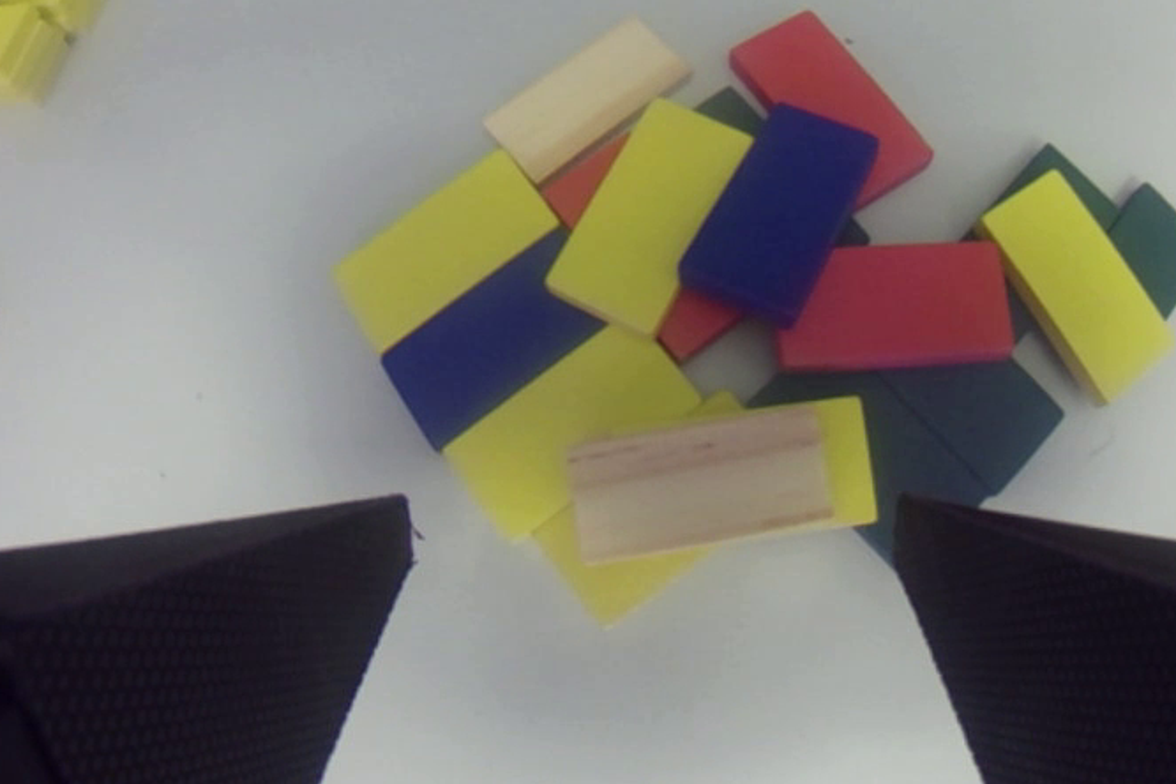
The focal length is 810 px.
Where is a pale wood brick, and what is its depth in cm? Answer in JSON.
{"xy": [703, 481], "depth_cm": 12.4}
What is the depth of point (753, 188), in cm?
13.9
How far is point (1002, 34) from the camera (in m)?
0.165
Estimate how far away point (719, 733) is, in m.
0.126
